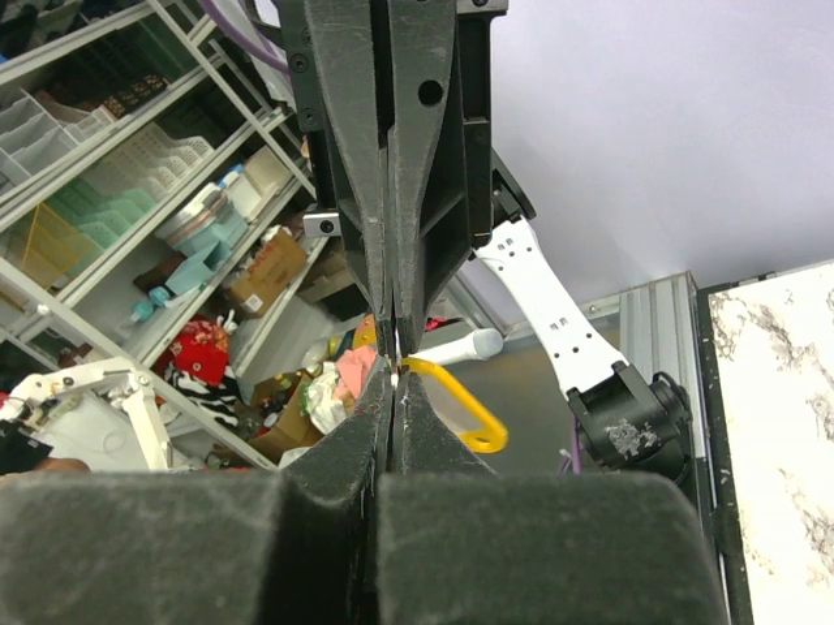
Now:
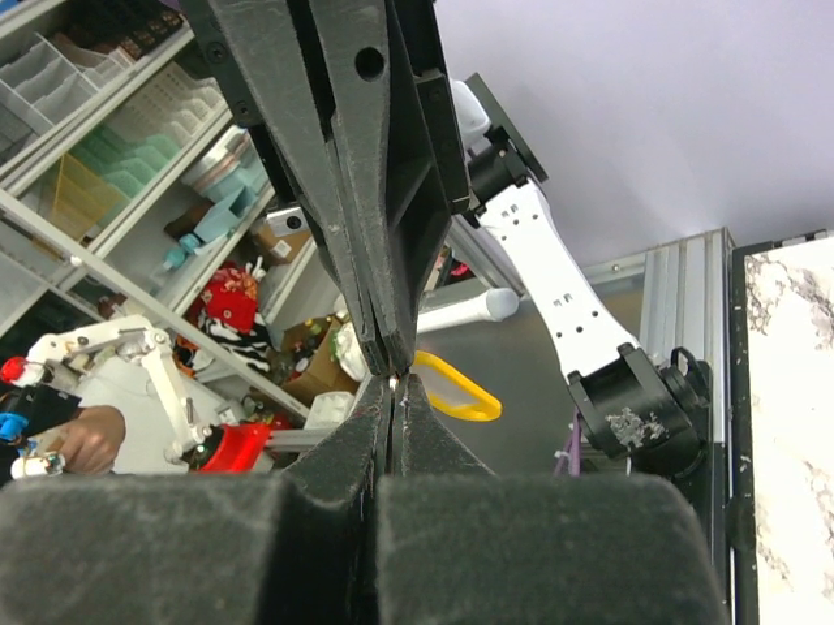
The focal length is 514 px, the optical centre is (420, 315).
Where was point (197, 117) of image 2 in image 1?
[174, 174]
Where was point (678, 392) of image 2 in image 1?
[667, 404]
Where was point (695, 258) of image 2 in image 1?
[664, 298]
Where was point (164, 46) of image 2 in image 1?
[147, 106]
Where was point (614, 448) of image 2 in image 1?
[612, 457]
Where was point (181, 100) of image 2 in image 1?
[159, 158]
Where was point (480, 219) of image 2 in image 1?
[477, 252]
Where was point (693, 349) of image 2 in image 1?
[672, 374]
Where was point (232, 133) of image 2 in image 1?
[209, 190]
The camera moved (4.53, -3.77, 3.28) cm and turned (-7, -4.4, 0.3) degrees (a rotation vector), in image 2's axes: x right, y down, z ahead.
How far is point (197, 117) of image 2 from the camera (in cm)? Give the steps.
In image 1: (174, 174)
Lens distortion: small
Without the rotation = (174, 174) rotated by (7, 4.4, -0.3) degrees = (211, 111)
Disparity in x = 211 - 197 = 14 px
Pixels from centre = 211 - 420 = -209 px
Depth = (focal length × move right - pixels from centre × move ahead) / disparity = (514 × 4.53 - (-209) × 3.28) / 14 = (2328.42 - (-685.52)) / 14 = 3013.94 / 14 = 215.3 cm
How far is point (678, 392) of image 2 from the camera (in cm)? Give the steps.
In image 1: (667, 404)
Lens distortion: small
Without the rotation = (667, 404) rotated by (7, 4.4, -0.3) degrees = (714, 341)
Disparity in y = 341 - 392 = -51 px
Pixels from centre = 341 - 315 = 26 px
Depth = (focal length × move down - pixels from centre × move ahead) / disparity = (514 × (-3.77) - 26 × 3.28) / (-51) = (-1937.78 - 85.28) / (-51) = -2023.06 / (-51) = 39.7 cm
